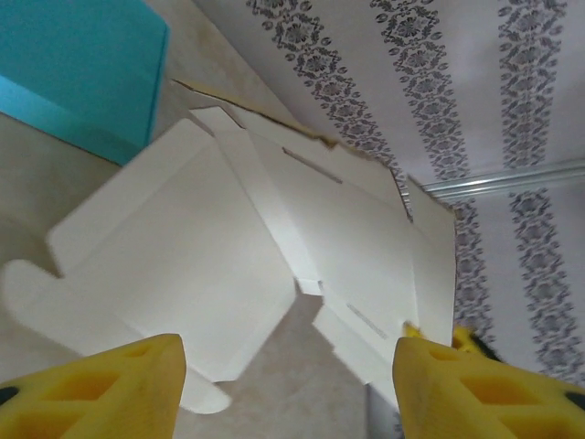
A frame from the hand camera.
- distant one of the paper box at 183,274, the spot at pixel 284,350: The spot at pixel 284,350
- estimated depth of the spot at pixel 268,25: 46.5 cm
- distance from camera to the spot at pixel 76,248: 20.7 cm
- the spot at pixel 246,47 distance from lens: 49.0 cm
